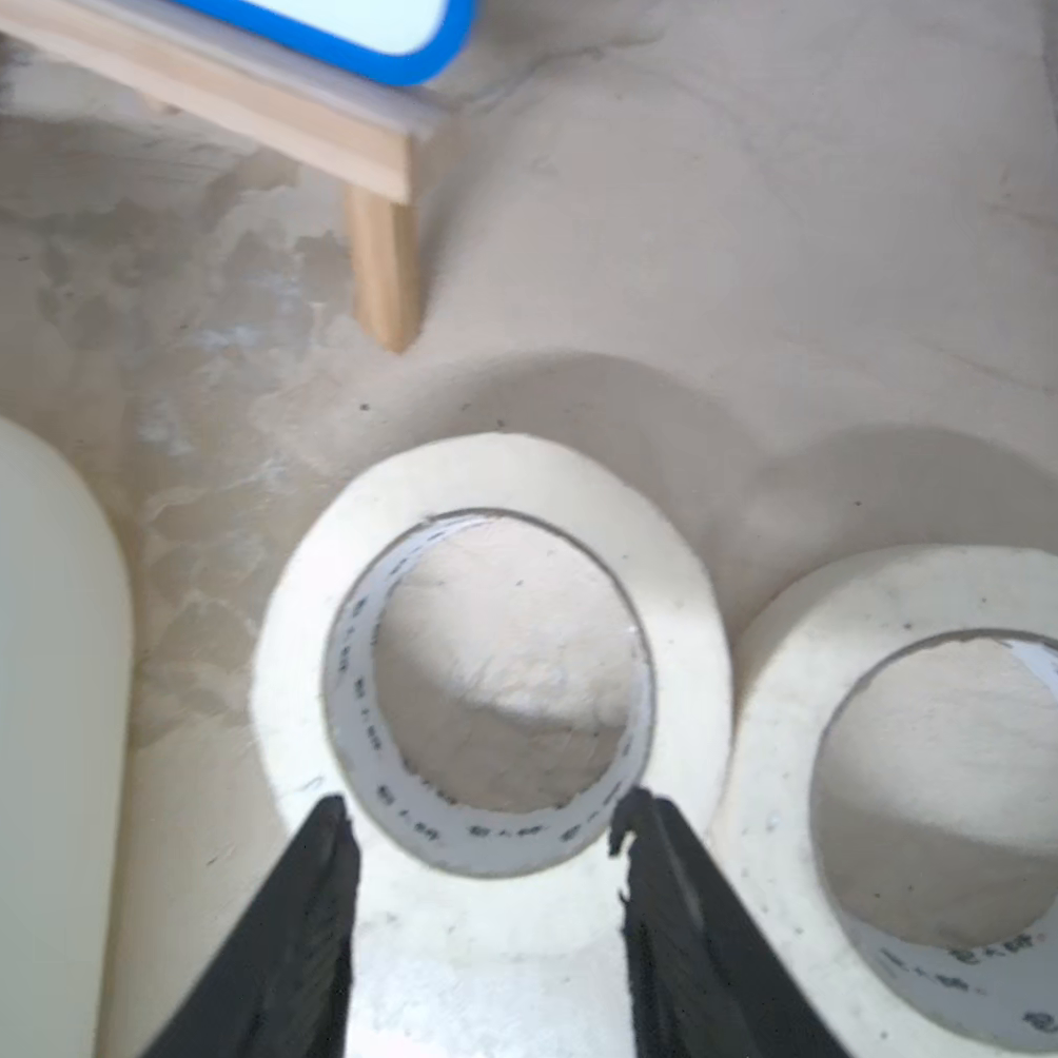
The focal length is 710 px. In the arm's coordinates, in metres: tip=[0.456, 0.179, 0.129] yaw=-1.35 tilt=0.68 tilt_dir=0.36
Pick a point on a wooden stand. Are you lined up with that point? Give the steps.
Wooden stand: pixel (353, 128)
Going straight down, the gripper lands at: (540, 715)
Gap right in the image ≈ -0.030 m
Gap up in the image ≈ 0.113 m
Image right, in the arm's axes = (cos(yaw), sin(yaw)) = (cos(-1.35), sin(-1.35)) = (0.219, -0.976)
Image up, in the arm's axes = (-sin(yaw), cos(yaw)) = (0.976, 0.219)
Move = gap right · image right + gap up · image up = -0.030 · (0.219, -0.976) + 0.113 · (0.976, 0.219) = (0.104, 0.054) m
Target = tip + move = (0.456, 0.179) + (0.104, 0.054) = (0.560, 0.233) m
Length of the move = √(0.104² + 0.054²) = 0.117 m
Lined up (within 0.02 m)? 0.117 ≥ 0.02, so no
